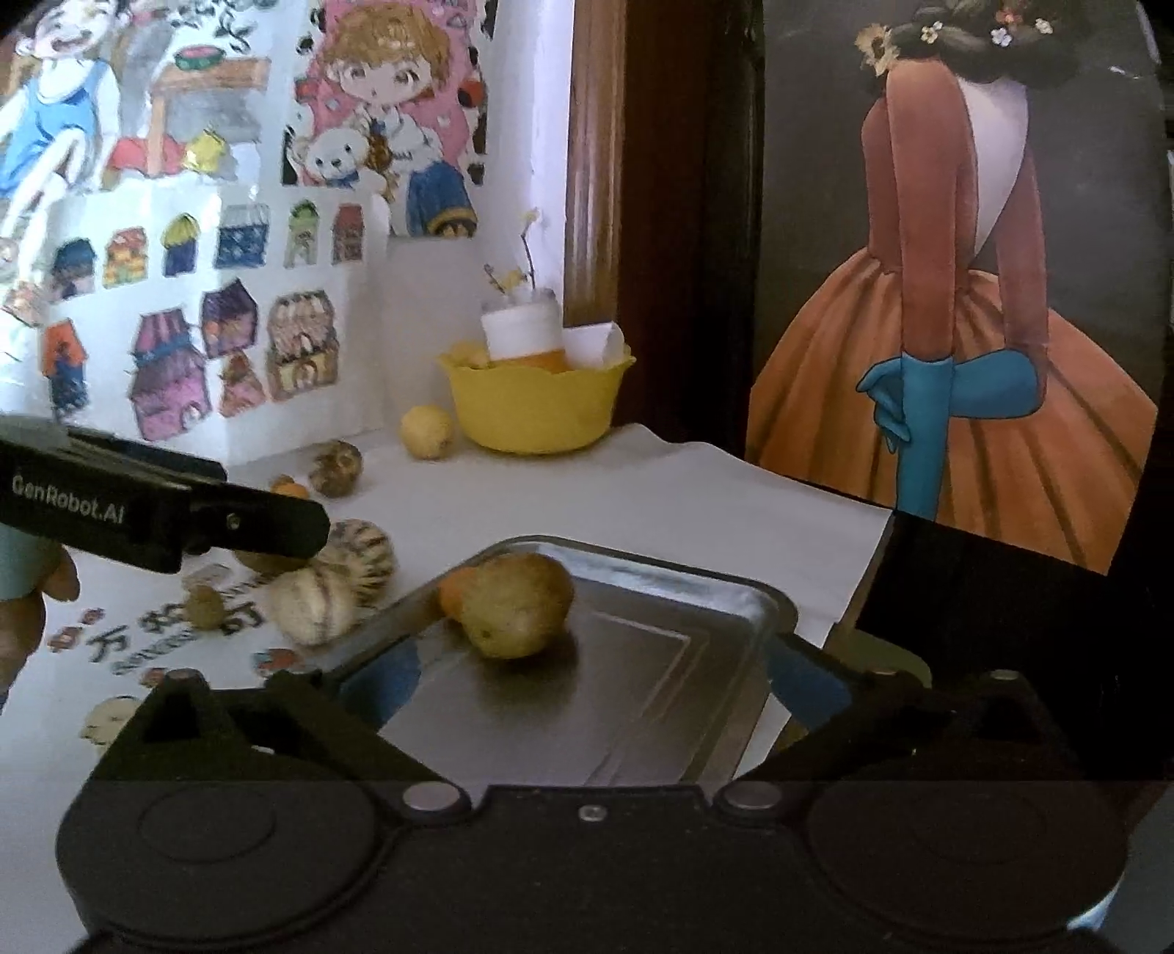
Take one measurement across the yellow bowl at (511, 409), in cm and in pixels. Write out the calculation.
Physical size ~ 16.3 cm
Edge pixels: (455, 406), (615, 403)
Size in pixels = sqrt((615 - 455)**2 + (406 - 403)**2) = 160 px
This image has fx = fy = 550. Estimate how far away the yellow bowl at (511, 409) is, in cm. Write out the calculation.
Depth = focal length * physical size / size in pixels = 550 * 16.3 / 160 = 56.0 cm
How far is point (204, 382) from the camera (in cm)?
39.0
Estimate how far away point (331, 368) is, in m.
0.496
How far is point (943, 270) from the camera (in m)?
0.543
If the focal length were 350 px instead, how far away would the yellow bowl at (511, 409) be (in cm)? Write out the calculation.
Depth = focal length * physical size / size in pixels = 350 * 16.3 / 160 = 35.7 cm
